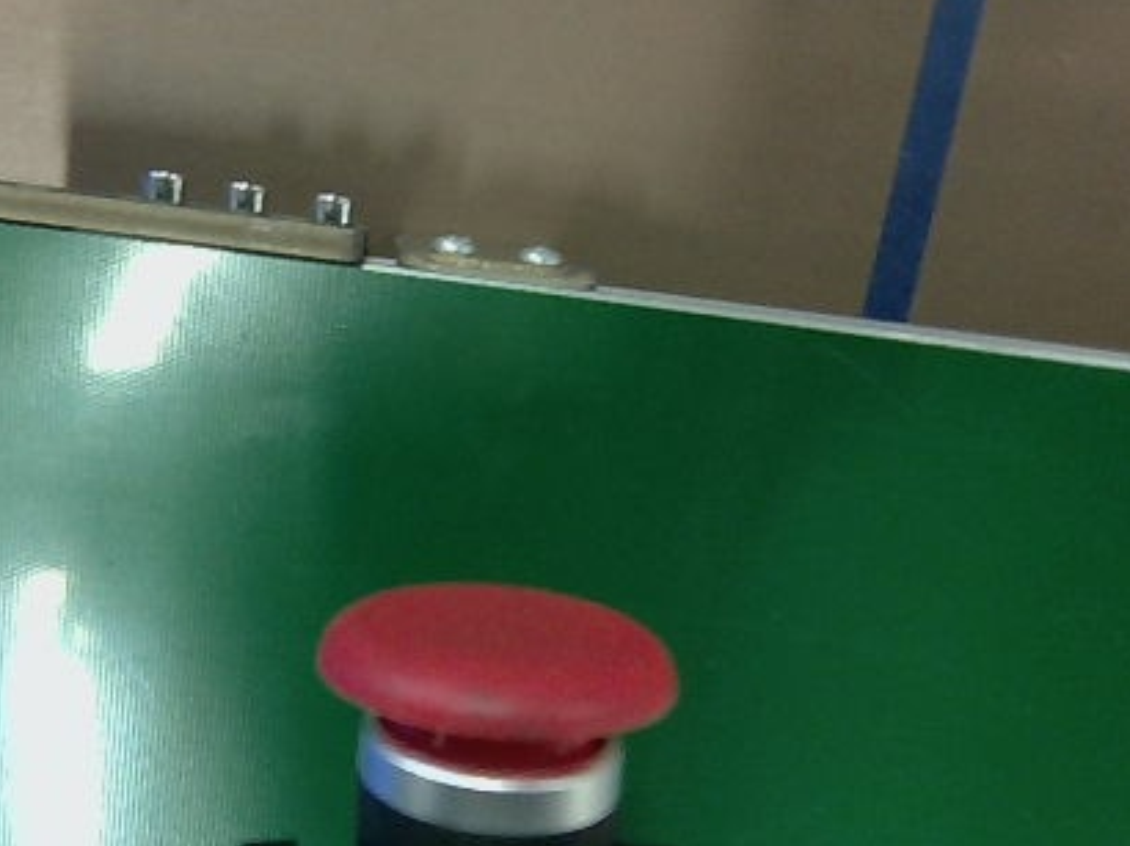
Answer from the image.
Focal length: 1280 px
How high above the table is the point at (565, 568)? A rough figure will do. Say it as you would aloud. Seven centimetres.
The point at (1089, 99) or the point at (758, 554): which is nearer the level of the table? The point at (1089, 99).
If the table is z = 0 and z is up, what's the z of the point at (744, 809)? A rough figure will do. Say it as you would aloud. Seven centimetres.
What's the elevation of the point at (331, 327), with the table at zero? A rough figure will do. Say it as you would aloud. Seven centimetres.
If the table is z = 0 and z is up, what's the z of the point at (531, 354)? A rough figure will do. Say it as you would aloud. Seven centimetres.
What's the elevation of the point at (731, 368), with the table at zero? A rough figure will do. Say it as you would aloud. Seven centimetres.
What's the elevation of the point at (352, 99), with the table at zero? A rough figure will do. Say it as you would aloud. Zero centimetres.
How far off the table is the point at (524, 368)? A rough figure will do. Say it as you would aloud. Seven centimetres.
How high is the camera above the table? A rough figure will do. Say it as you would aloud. Twenty-eight centimetres.
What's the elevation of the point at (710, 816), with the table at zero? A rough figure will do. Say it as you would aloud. Seven centimetres.
